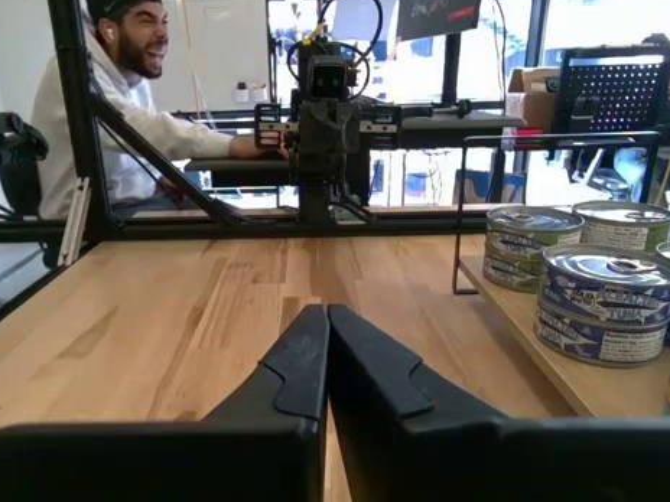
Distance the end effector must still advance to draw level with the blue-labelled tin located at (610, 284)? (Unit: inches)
About 7.4 in
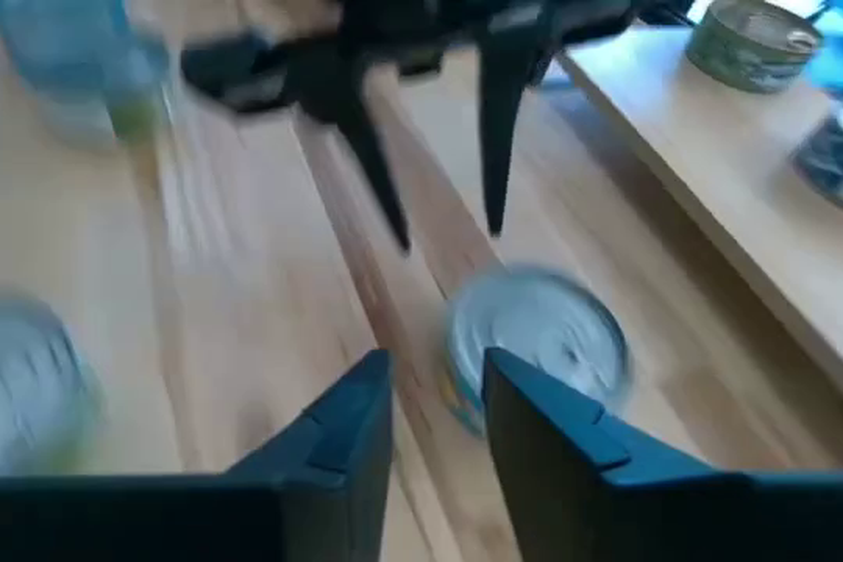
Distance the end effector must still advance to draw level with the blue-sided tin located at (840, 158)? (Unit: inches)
About 8.4 in
